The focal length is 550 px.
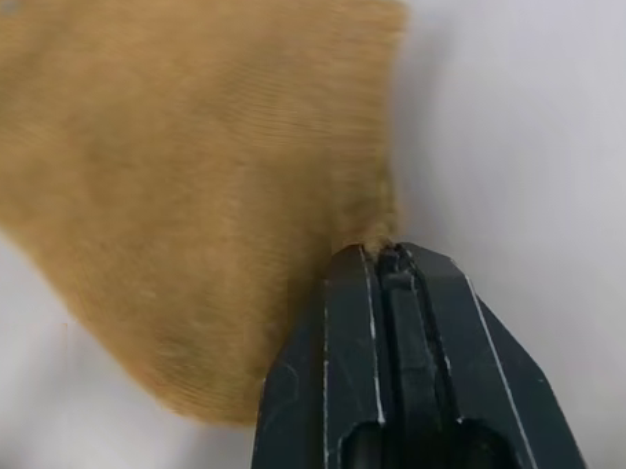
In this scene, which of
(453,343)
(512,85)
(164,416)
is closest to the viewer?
(453,343)

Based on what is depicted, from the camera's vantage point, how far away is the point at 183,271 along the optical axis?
0.095 metres

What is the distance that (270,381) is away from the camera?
63 mm

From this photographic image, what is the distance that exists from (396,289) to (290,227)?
0.028 metres

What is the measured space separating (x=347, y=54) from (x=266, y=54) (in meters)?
0.016

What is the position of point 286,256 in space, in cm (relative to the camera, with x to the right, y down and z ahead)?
(-0.4, 0.4, 9.4)

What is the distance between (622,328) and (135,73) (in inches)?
4.22

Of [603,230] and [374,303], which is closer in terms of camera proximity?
[374,303]

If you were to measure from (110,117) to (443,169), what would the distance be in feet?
0.219

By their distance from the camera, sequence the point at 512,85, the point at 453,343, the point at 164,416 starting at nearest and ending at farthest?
the point at 453,343, the point at 164,416, the point at 512,85

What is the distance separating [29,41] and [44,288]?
0.055 meters

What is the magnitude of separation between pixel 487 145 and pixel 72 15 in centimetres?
9.3

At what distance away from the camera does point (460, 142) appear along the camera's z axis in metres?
0.112

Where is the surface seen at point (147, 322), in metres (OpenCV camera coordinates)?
(-0.028, 0.015, 0.093)

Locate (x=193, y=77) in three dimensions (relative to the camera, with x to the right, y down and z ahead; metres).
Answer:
(-0.024, -0.031, 0.107)

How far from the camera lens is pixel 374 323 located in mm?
69

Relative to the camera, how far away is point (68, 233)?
100 millimetres

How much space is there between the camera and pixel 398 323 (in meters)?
0.068

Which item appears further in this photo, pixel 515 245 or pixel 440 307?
pixel 515 245

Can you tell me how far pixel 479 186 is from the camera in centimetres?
10.9

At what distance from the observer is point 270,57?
0.106 meters

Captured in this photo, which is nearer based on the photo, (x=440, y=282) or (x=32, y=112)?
(x=440, y=282)

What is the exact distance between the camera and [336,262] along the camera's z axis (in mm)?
83
